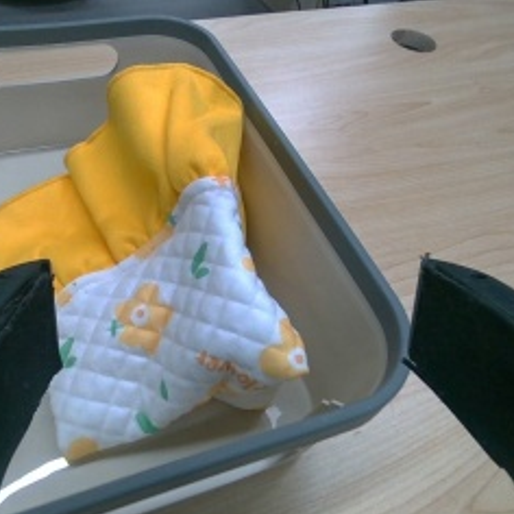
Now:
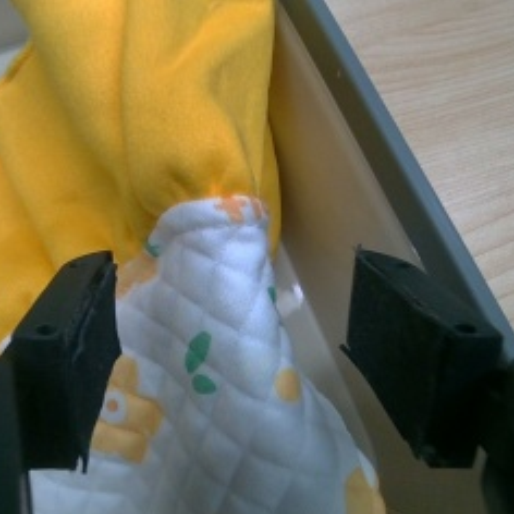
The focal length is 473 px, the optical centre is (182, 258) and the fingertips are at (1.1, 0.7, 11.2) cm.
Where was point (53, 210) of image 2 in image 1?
[110, 208]
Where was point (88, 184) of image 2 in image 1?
[134, 194]
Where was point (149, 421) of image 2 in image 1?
[163, 320]
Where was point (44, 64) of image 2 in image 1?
[119, 126]
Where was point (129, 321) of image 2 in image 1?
[155, 265]
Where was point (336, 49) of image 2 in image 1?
[283, 144]
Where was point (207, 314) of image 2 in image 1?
[205, 234]
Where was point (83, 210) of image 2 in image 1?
[130, 209]
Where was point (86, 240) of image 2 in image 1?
[129, 227]
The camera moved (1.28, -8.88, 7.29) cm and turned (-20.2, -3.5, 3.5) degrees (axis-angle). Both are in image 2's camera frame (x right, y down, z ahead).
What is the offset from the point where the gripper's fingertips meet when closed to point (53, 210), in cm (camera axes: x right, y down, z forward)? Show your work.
Same point in image 1: (110, 208)
Lens distortion: small
With the camera's turn undone = (110, 208) rotated by (20.2, 3.5, -3.5) degrees = (125, 30)
Disparity in y = 30 - 210 = -180 px
Pixels from centre = 30 - 258 = -228 px
Depth = (focal length * move down - pixels from centre * move ahead) / disparity = (473 * (-8.88) - (-228) * 7.29) / (-180) = (-4200.24 - (-1662.12)) / (-180) = -2538.12 / (-180) = 14.1 cm
Right of the camera = (x - centre x) * depth / focal length = (53 - 182) * 14.1 / 473 = -3.8 cm
Down from the camera = (y - centre y) * depth / focal length = (210 - 258) * 14.1 / 473 = -1.4 cm
Offset = (right, down, depth) - fingertips = (-3.8, -1.4, 14.1) - (1.1, 0.7, 11.2) = (-4.9, -2.1, 2.9) cm
Between the fingers? no
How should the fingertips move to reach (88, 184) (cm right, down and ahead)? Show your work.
Same point in image 1: (134, 194)
Lens distortion: small
With the camera's turn undone = (134, 194) rotated by (20.2, 3.5, -3.5) degrees = (150, 11)
Disparity in y = 11 - 184 = -173 px
Pixels from centre = 11 - 258 = -247 px
Depth = (focal length * move down - pixels from centre * move ahead) / disparity = (473 * (-8.88) - (-247) * 7.29) / (-173) = (-4200.24 - (-1800.63)) / (-173) = -2399.61 / (-173) = 13.9 cm
Right of the camera = (x - centre x) * depth / focal length = (88 - 182) * 13.9 / 473 = -2.8 cm
Down from the camera = (y - centre y) * depth / focal length = (184 - 258) * 13.9 / 473 = -2.2 cm
Offset = (right, down, depth) - fingertips = (-2.8, -2.2, 13.9) - (1.1, 0.7, 11.2) = (-3.9, -2.9, 2.7) cm
Between the fingers? no
